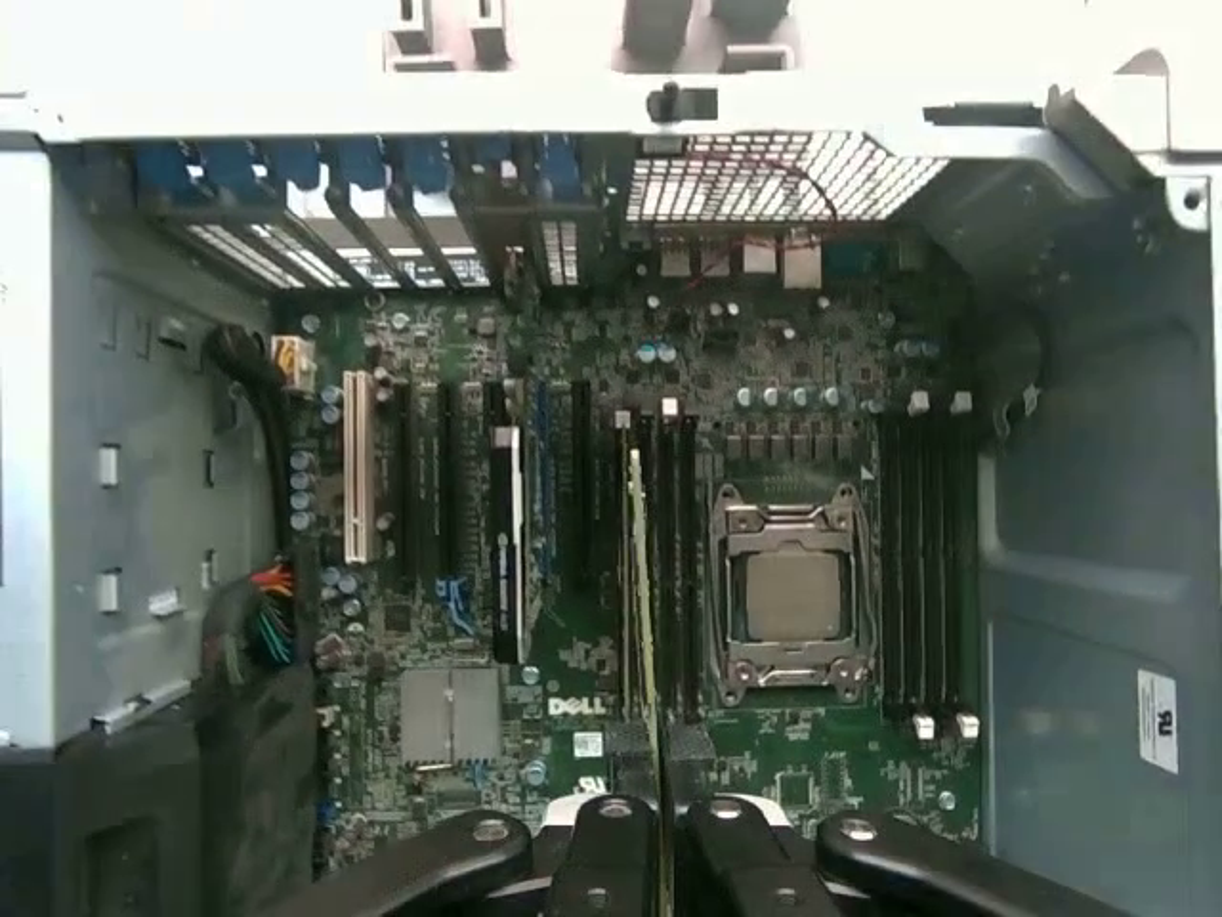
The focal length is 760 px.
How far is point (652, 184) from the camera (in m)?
0.28
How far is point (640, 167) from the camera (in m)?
0.26
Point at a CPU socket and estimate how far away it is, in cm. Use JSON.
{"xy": [791, 564], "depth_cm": 34.9}
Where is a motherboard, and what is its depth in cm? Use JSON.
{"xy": [562, 553], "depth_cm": 35.3}
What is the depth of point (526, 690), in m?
0.35
